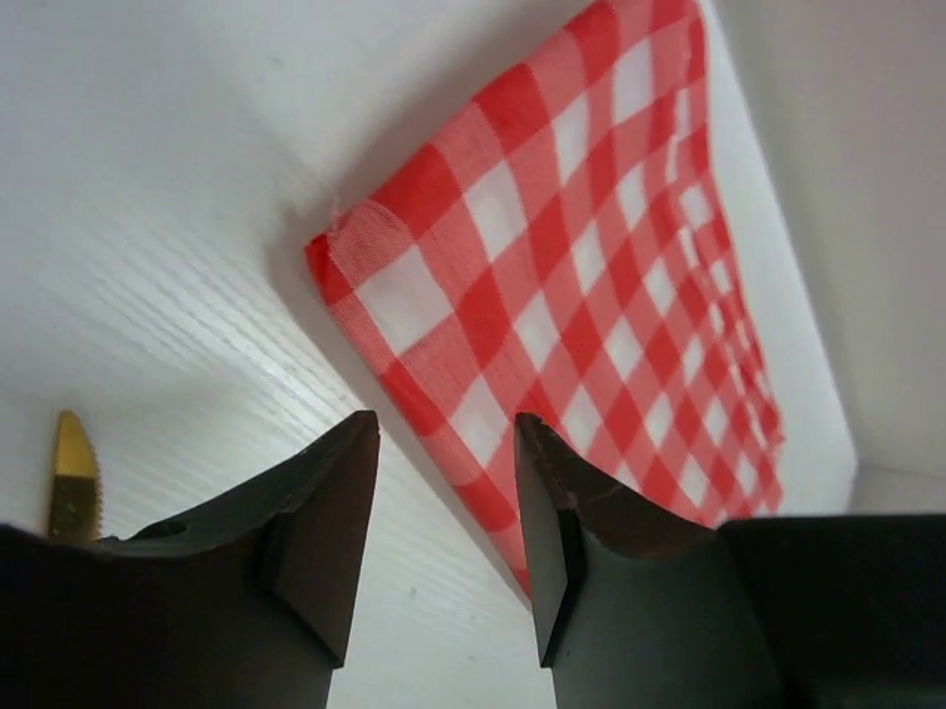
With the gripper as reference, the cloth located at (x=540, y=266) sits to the right.
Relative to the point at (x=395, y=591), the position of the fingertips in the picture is higher.
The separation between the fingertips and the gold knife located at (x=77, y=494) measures 10.6 cm.
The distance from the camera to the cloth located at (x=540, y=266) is 25.2 cm.
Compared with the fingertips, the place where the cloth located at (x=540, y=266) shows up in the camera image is higher.
